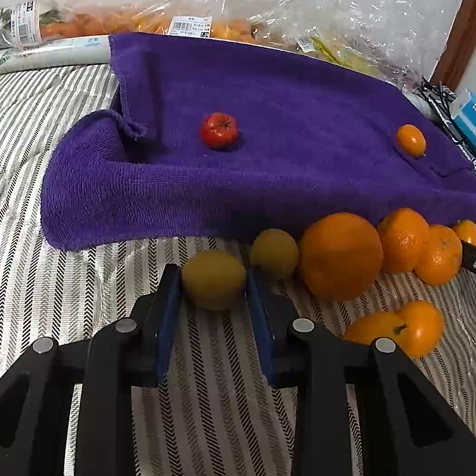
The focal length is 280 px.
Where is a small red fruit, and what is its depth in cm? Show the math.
Pixel: (219, 130)
Edge pixels: (200, 136), (237, 124)
Size in pixels = √((237 − 200)² + (136 − 124)²) = 39 px
Real size ≈ 2.5 cm
Distance from the camera = focal length × real size ÷ size in pixels = 280 × 2.5 ÷ 39 = 17.9 cm
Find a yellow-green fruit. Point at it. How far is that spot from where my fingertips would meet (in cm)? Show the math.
Where the fingertips would meet: pixel (212, 275), depth ≈ 13.1 cm
Yellow-green fruit: pixel (213, 280), depth ≈ 10.8 cm
Ahead = object depth − fingertip depth = 10.8 − 13.1 = -2.3 cm
Right of the fingertips ≈ 0.1 cm
Down from the fingertips ≈ -0.4 cm
Straight-line distance = √(ahead² + right² + down²) = √((-2.3)² + 0.1² + (-0.4)²) = 2.3 cm
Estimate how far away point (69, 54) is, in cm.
24.2
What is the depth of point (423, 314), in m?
0.10
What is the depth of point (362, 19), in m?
0.31
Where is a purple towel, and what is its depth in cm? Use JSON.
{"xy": [286, 143], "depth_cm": 20.3}
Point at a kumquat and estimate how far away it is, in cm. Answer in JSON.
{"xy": [410, 140], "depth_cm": 21.9}
